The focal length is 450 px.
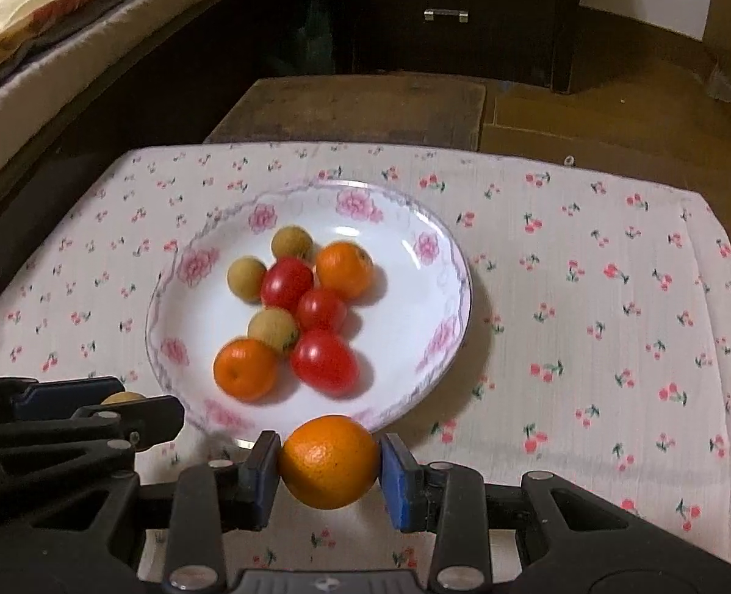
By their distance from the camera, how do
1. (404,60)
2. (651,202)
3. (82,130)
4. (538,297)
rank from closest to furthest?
(538,297), (651,202), (82,130), (404,60)

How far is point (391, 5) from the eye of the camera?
85.8cm

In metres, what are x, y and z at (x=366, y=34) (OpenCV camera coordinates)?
(0.014, -0.612, 0.932)

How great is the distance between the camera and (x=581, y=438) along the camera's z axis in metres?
0.215

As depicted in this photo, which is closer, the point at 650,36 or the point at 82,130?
the point at 82,130

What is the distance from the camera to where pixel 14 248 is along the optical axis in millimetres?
340

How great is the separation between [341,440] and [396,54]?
3.399ft

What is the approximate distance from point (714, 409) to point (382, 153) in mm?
310

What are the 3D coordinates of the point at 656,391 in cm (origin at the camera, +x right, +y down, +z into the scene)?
(17.2, 5.0, 22.3)

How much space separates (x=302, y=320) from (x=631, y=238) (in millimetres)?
240

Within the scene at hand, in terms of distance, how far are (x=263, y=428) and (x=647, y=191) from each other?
0.332 meters

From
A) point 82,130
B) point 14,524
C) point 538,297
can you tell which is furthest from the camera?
point 82,130

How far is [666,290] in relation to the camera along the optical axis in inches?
10.27

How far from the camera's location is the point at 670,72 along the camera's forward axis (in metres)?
1.000

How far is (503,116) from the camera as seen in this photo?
34.38 inches

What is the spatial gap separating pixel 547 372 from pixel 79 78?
515 millimetres

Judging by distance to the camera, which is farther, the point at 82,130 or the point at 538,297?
the point at 82,130

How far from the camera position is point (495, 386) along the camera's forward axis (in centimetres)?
24.1

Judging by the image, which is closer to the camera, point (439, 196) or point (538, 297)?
point (538, 297)

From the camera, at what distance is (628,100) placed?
0.902 m

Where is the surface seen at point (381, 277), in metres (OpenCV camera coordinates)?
(0.010, -0.012, 0.286)

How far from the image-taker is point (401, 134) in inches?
16.24
